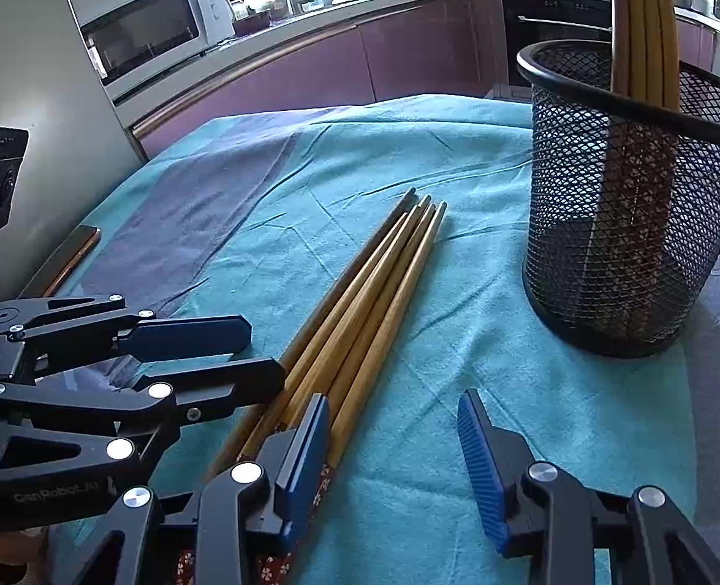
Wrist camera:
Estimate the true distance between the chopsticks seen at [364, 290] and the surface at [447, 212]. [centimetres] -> 8.2 centimetres
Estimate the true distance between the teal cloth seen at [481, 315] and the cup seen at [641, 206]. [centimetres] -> 8.3 centimetres
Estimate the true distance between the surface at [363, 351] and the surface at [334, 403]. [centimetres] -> 2.4 centimetres
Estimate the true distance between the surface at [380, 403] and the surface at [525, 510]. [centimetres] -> 7.8 centimetres
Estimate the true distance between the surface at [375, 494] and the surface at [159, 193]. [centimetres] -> 33.8 centimetres
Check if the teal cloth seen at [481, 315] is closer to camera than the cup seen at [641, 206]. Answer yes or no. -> no
